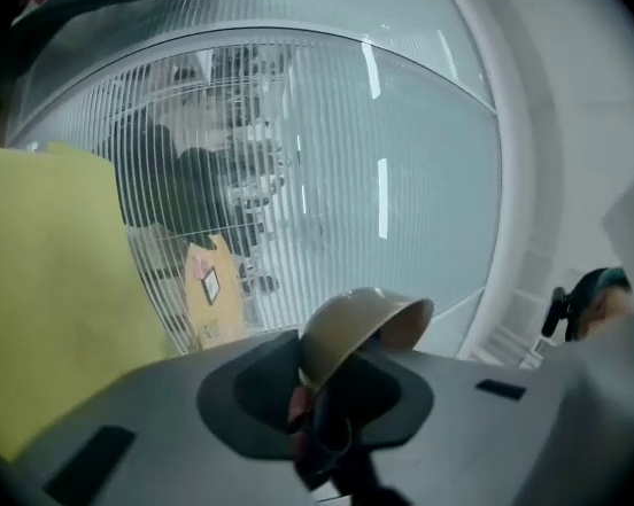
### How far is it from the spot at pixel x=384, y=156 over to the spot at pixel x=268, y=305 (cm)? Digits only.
54.8

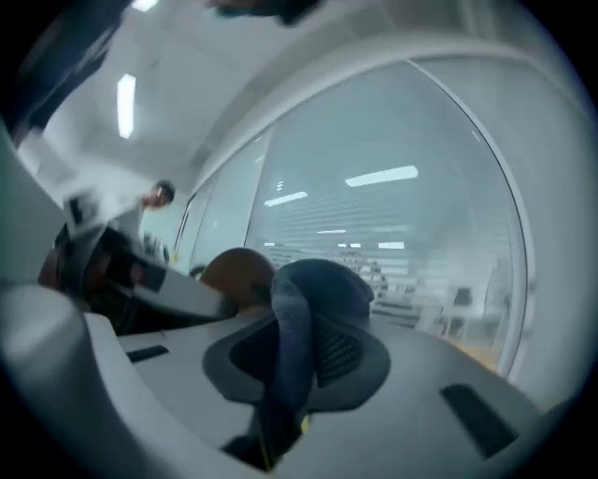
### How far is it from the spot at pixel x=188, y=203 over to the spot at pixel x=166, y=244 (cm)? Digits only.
111.5

